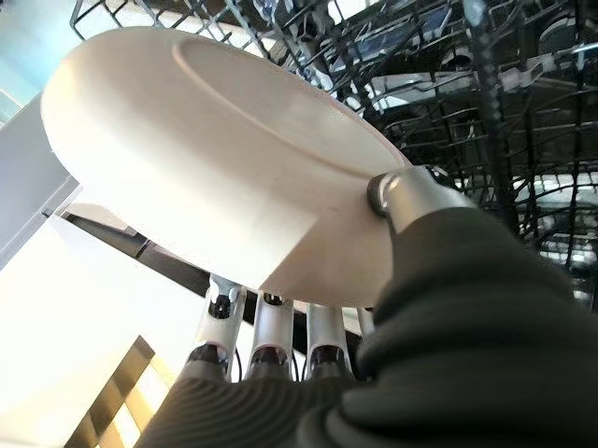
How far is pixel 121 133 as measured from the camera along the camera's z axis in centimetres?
8.3

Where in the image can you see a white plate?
(216, 159)

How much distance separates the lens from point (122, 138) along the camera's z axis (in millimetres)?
83

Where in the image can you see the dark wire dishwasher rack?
(485, 83)

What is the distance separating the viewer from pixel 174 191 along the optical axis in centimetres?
8.5

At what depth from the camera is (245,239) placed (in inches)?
3.48

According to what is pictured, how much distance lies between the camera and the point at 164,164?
8.3cm

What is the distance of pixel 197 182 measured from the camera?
0.278 ft
